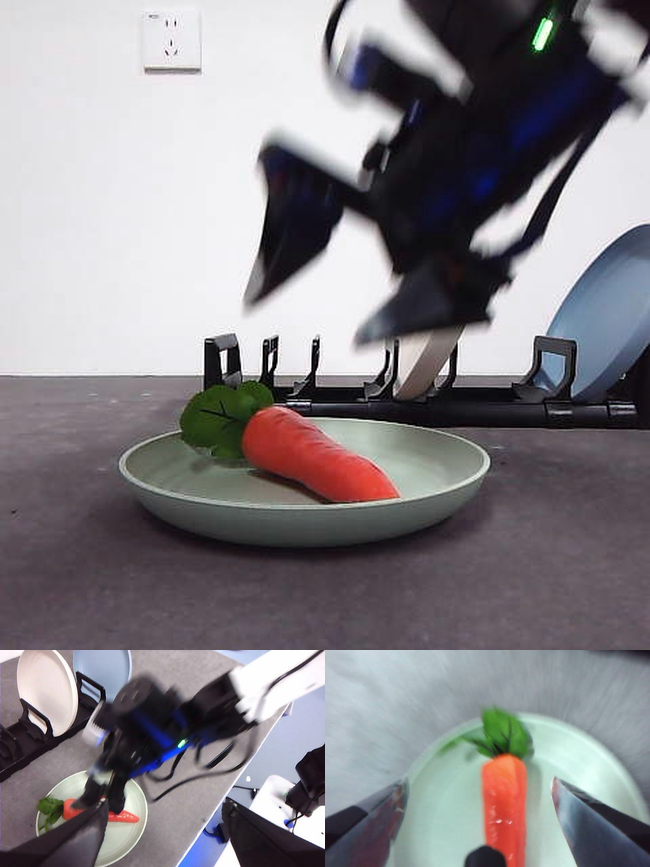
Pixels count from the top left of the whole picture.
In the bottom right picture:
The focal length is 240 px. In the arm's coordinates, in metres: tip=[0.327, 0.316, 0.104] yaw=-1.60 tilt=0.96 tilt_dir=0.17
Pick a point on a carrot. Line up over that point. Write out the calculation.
Carrot: pixel (504, 802)
Where the gripper would land: (501, 811)
Offset right in the image ≈ 0.003 m
Offset up in the image ≈ 0.006 m
Image right, in the arm's axes = (cos(yaw), sin(yaw)) = (cos(-1.60), sin(-1.60)) = (-0.029, -1.000)
Image up, in the arm's axes = (-sin(yaw), cos(yaw)) = (1.000, -0.029)
Move = offset right · image right + offset up · image up = 0.003 · (-0.029, -1.000) + 0.006 · (1.000, -0.029) = (0.006, -0.003) m
Goal = tip + move = (0.327, 0.316) + (0.006, -0.003) = (0.333, 0.313) m
Distance to move = √(0.006² + (-0.003)²) = 0.007 m
Lined up already (within 0.02 m)? 0.007 < 0.02, so yes
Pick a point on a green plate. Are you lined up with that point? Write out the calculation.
Green plate: pixel (439, 813)
Where the gripper would land: (501, 811)
Offset right in the image ≈ -0.065 m
Offset up in the image ≈ 0.011 m
Image right, in the arm's axes = (cos(yaw), sin(yaw)) = (cos(-1.60), sin(-1.60)) = (-0.029, -1.000)
Image up, in the arm's axes = (-sin(yaw), cos(yaw)) = (1.000, -0.029)
Move = offset right · image right + offset up · image up = -0.065 · (-0.029, -1.000) + 0.011 · (1.000, -0.029) = (0.013, 0.065) m
Goal = tip + move = (0.327, 0.316) + (0.013, 0.065) = (0.340, 0.381) m
Distance to move = √(0.013² + 0.065²) = 0.066 m
Lined up (within 0.02 m)? 0.066 ≥ 0.02, so no
